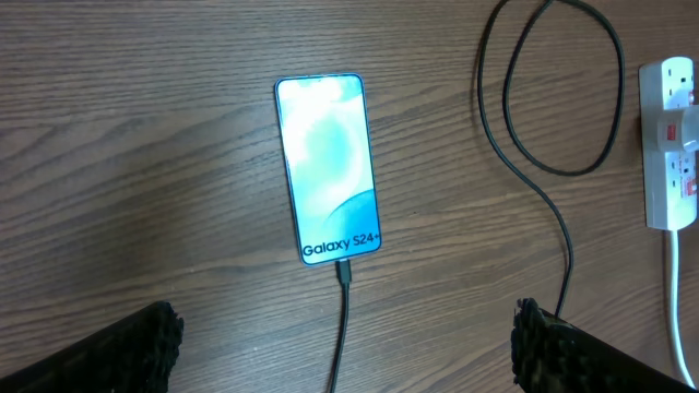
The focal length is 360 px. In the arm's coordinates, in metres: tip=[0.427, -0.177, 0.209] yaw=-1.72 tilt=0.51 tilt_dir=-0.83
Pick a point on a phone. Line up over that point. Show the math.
Phone: at (321, 104)
Going straight down, the gripper lands at: (263, 220)
Offset right in the image ~ 0.047 m
Offset up in the image ~ 0.097 m
Image right, in the arm's axes = (cos(yaw), sin(yaw)) = (cos(-1.72), sin(-1.72)) = (-0.149, -0.989)
Image up, in the arm's axes = (-sin(yaw), cos(yaw)) = (0.989, -0.149)
Move = offset right * image right + offset up * image up = 0.047 * (-0.149, -0.989) + 0.097 * (0.989, -0.149) = (0.089, -0.061) m
Goal = tip + move = (0.427, -0.177) + (0.089, -0.061) = (0.516, -0.238) m
Length of the move = sqrt(0.089**2 + (-0.061)**2) = 0.108 m
Lined up before moving (within 0.02 m)? 0.108 >= 0.02, so no
